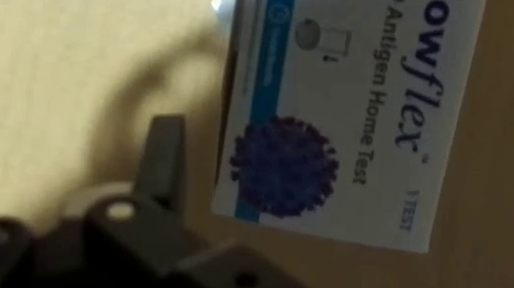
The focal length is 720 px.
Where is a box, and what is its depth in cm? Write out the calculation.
Pixel: (330, 87)
Opposite edges: (236, 0), (475, 42)
Size in pixels = sqrt((475 - 236)**2 + (42 - 0)**2) = 243 px
True size ~ 6.3 cm
Depth = focal length * true size / size in pixels = 720 * 6.3 / 243 = 18.7 cm
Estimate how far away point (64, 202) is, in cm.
32.6
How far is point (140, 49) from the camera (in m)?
0.30
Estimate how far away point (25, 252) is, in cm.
10.5
